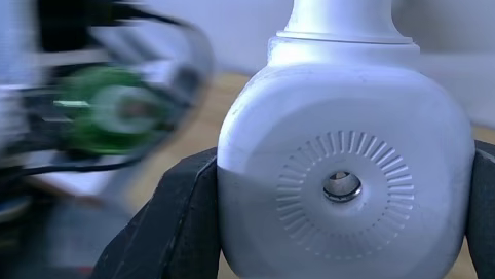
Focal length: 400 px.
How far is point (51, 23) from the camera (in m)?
0.255
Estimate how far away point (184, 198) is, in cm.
7.2
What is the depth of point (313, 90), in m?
0.083
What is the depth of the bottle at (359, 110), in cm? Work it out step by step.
Real size ≈ 5.0 cm
Edges: (230, 110), (461, 110)
Size in the image = 461 - 230 = 231 px
Distance = focal length * real size / size in the image = 400 * 5.0 / 231 = 8.7 cm
